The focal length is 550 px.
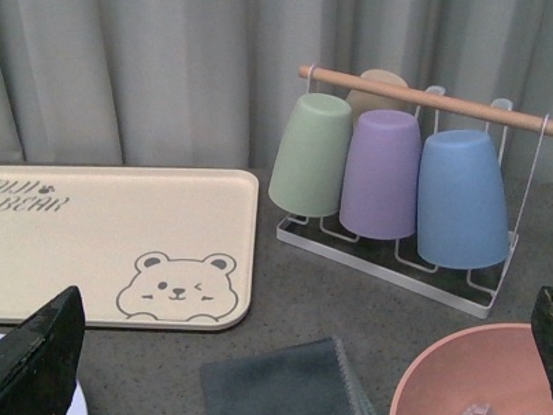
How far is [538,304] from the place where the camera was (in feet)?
0.338

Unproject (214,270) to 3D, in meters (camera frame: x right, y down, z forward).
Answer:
(-0.065, 0.064, 0.565)

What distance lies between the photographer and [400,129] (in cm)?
47.8

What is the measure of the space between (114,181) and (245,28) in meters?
0.262

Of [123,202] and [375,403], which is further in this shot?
[123,202]

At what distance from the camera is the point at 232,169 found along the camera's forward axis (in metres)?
0.733

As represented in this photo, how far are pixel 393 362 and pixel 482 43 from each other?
40.2 centimetres

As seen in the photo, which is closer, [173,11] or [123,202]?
[173,11]

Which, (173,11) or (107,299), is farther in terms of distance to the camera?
(173,11)

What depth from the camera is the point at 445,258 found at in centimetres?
48.0

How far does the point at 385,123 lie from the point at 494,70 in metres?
0.256

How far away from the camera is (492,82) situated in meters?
0.665

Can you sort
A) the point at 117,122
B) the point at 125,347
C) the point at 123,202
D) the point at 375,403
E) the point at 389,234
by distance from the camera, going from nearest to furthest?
the point at 375,403 → the point at 125,347 → the point at 389,234 → the point at 123,202 → the point at 117,122

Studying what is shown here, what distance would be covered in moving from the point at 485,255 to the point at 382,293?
0.112 meters

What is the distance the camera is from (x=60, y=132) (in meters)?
0.719

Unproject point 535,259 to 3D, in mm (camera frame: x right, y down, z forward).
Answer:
(275, 55, 592)

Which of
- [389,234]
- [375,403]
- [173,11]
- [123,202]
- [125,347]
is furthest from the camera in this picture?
[123,202]

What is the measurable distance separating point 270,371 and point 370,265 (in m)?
0.172

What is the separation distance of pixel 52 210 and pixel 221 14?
12.32 inches

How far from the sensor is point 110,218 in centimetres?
64.2

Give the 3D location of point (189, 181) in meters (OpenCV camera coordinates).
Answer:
(-0.115, -0.035, 0.713)

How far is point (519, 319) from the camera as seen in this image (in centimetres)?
51.8

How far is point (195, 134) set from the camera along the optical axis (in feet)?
2.362
